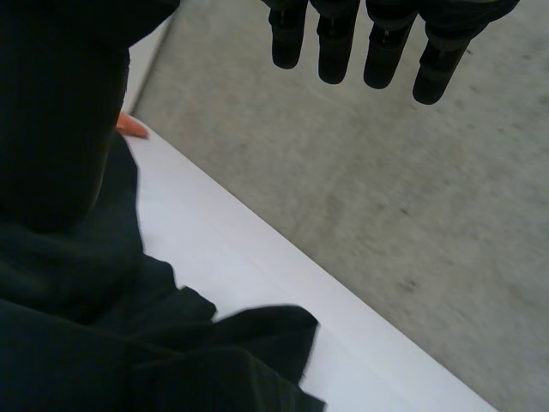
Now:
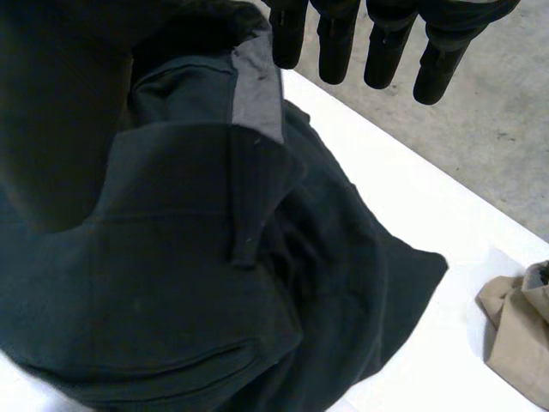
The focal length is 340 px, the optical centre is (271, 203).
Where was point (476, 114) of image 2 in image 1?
[516, 330]
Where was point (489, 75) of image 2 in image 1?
[525, 287]
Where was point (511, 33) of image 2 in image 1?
[544, 246]
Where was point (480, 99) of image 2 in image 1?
[518, 313]
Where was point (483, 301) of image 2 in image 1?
out of view
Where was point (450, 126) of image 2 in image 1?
[484, 340]
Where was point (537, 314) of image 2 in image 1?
out of view
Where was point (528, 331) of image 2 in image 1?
out of view
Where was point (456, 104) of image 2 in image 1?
[489, 314]
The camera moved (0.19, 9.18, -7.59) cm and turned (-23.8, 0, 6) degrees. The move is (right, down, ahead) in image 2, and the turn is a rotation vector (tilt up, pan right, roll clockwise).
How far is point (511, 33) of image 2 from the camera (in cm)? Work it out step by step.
Same point in image 1: (544, 246)
Lens distortion: small
Without the rotation = (544, 246) rotated by (23.8, 0, -6) degrees = (554, 71)
Shift in x = 554 - 511 = 43 px
Pixels from centre = 554 - 271 = 283 px
Depth = (focal length · move right - pixels from centre · move ahead) / shift = (340 · 0.19 - 283 · (-7.59)) / 43 = (64.6 - (-2147.97)) / 43 = 2212.57 / 43 = 51.5 cm
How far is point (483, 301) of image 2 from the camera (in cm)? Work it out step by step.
Same point in image 1: out of view, so can't triangulate
Estimated depth ≈ 34.8 cm
